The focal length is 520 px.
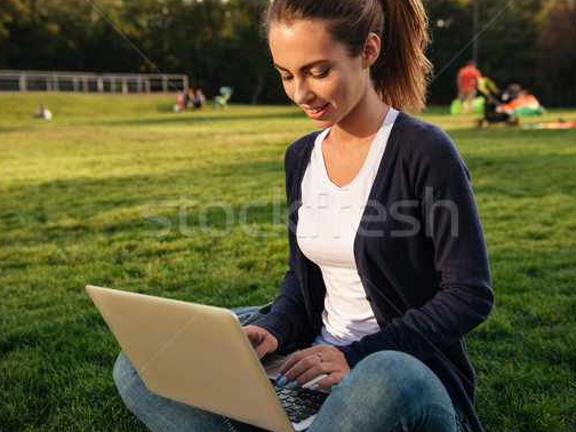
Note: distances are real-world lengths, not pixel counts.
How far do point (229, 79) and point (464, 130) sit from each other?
118 feet

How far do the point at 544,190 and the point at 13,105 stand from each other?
28336 millimetres

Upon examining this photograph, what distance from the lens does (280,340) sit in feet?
6.25

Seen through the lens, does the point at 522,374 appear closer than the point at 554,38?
Yes

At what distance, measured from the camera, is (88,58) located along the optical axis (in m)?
48.9

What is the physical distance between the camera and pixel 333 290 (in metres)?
1.93

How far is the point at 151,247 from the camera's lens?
5.05 meters

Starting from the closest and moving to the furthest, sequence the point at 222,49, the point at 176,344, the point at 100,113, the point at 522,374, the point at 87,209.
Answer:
the point at 176,344 < the point at 522,374 < the point at 87,209 < the point at 100,113 < the point at 222,49

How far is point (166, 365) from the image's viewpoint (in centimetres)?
152

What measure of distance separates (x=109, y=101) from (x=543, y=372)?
110 ft

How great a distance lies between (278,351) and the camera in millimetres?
1937

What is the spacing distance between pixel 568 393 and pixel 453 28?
158 ft

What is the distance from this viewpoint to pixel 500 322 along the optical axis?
3293 mm

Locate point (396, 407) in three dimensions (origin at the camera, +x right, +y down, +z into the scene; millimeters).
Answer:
(254, 450, 1230)

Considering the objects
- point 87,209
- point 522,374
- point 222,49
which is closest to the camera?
point 522,374

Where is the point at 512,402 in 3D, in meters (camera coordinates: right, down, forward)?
(1.06, 0.88, 2.45)

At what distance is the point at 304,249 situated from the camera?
6.38 ft

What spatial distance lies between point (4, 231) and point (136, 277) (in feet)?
8.19

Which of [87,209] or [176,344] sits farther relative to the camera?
[87,209]

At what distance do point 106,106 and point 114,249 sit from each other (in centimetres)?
2801

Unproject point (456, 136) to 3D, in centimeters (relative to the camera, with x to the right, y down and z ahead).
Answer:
(430, -203, 1330)

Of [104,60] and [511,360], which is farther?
[104,60]

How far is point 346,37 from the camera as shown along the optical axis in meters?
1.69
